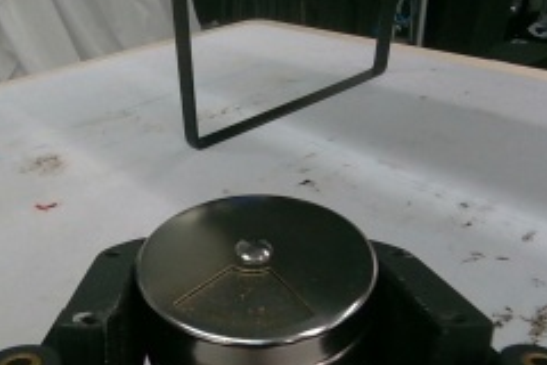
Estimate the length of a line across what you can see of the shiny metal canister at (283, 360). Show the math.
Real size ≈ 3.4 cm
Opposite edges: (151, 360), (361, 360)
Size in the image = 361 - 151 = 210 px
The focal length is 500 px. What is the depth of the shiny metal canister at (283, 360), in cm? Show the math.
Depth = focal length × real size / size in the image = 500 × 3.4 / 210 = 8.1 cm
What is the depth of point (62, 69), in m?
0.46
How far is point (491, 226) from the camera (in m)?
0.22
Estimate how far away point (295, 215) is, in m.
0.10
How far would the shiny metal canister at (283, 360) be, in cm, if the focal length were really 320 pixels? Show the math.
Depth = focal length × real size / size in the image = 320 × 3.4 / 210 = 5.2 cm
